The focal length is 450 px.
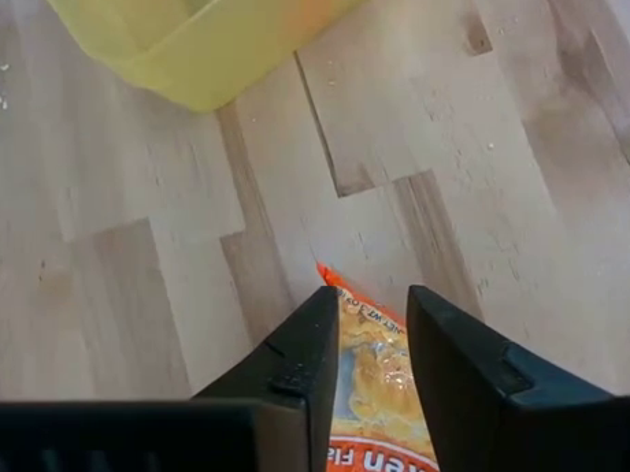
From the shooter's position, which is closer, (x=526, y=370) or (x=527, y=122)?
(x=526, y=370)

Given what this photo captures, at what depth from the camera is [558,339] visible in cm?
17.7

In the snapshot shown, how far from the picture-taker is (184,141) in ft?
0.703

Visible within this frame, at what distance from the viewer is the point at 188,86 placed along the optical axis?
0.184m

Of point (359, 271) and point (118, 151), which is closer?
point (359, 271)

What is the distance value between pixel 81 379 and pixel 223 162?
0.118m

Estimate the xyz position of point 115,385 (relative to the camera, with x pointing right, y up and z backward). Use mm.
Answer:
(-89, -67, -204)

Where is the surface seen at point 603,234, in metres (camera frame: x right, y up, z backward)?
(0.121, 0.001, -0.179)

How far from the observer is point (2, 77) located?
0.766 ft

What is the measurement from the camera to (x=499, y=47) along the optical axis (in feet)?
0.645

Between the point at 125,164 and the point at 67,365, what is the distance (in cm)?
9.6

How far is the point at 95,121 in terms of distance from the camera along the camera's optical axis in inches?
8.77

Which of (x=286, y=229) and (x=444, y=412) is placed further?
(x=286, y=229)

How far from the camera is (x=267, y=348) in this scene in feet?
0.247

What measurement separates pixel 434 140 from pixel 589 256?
81 mm

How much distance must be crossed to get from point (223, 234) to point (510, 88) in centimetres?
14.4

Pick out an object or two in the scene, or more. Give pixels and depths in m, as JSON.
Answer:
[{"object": "orange packet", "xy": [373, 402], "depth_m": 0.151}]

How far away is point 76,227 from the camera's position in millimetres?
217
